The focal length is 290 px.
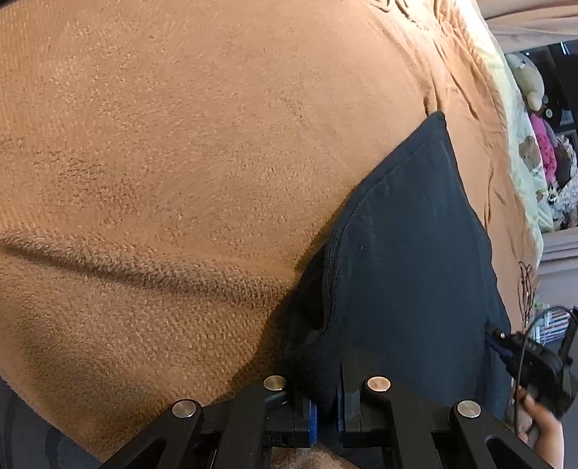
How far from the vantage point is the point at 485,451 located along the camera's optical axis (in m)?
0.039

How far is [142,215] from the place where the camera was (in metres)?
0.083

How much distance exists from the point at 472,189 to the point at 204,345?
465 mm

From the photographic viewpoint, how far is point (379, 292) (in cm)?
14.9

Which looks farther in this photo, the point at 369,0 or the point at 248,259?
the point at 369,0

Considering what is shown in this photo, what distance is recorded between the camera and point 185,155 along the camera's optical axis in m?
0.095

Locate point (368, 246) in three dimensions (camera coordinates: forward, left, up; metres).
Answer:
(0.149, -0.041, -0.006)

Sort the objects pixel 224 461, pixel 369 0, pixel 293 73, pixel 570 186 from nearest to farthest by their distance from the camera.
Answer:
pixel 224 461, pixel 293 73, pixel 369 0, pixel 570 186

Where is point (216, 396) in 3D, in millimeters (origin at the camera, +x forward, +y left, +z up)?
(86, 26, -54)

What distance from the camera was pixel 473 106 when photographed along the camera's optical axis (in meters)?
0.625

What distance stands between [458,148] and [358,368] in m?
0.431

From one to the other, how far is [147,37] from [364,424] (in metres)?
0.150

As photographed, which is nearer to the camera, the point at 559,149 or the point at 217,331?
the point at 217,331

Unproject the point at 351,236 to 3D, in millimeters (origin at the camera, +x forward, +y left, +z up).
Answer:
(141, -31, -1)

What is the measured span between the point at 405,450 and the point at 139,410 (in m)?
0.074

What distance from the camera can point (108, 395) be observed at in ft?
0.207

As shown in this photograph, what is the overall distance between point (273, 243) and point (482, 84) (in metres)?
0.920

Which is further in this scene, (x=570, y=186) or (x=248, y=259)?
(x=570, y=186)

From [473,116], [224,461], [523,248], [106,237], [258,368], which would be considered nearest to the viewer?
[224,461]

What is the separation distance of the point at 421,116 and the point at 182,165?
0.270m

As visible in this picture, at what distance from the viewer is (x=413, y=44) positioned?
35.1 cm

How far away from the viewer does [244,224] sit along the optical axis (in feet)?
0.353

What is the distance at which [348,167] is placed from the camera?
0.159 meters
